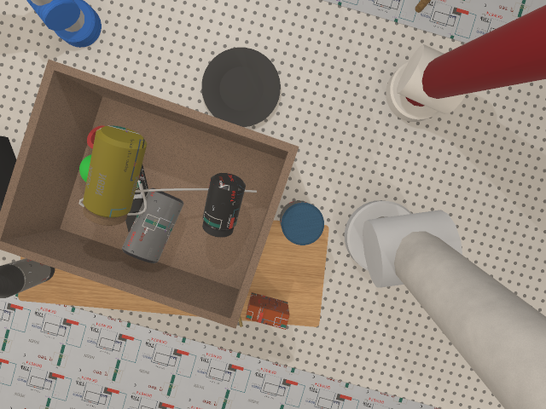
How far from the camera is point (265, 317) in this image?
26.90 inches

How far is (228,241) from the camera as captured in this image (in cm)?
75.4

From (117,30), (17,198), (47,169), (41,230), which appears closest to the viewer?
(17,198)

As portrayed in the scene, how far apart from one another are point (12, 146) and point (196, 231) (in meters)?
0.40

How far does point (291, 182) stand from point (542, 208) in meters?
0.51

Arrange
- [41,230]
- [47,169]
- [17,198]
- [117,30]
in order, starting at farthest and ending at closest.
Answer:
[117,30]
[41,230]
[47,169]
[17,198]

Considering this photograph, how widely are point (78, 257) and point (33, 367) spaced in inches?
44.55

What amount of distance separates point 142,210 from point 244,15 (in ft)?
1.39

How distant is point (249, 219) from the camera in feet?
2.47

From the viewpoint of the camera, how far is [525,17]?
356 mm

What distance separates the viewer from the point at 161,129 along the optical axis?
0.74 meters

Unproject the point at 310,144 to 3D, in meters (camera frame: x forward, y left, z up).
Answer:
(0.750, -0.075, 0.119)

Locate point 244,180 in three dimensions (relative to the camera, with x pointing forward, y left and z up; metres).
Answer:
(0.748, 0.056, 0.048)

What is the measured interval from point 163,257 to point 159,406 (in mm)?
987

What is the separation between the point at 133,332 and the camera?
1434mm

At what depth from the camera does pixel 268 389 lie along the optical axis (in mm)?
1449

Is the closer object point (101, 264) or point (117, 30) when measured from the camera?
point (101, 264)

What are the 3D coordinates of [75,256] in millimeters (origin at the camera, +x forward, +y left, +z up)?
(626, 326, -87)

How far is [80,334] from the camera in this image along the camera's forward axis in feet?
4.70

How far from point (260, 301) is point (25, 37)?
684 millimetres

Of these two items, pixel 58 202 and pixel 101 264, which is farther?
pixel 58 202

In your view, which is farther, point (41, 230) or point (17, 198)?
point (41, 230)

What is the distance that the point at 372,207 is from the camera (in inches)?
28.41
